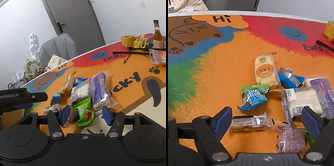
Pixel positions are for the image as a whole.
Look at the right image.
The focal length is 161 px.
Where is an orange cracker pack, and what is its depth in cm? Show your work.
Pixel: (266, 70)
Opposite edges: (254, 74), (276, 69)
Size in pixels = sqrt((276 - 254)**2 + (74 - 69)**2) = 23 px
True size ~ 4.1 cm
Distance from the camera = focal length * true size / size in pixels = 161 * 4.1 / 23 = 28.7 cm
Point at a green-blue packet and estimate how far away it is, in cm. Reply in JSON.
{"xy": [254, 97], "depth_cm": 23.5}
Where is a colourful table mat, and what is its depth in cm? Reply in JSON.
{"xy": [226, 67], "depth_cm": 30.7}
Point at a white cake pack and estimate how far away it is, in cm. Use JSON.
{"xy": [301, 100], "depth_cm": 25.3}
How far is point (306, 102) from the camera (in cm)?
25.1
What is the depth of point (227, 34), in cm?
39.2
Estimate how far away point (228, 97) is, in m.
0.258
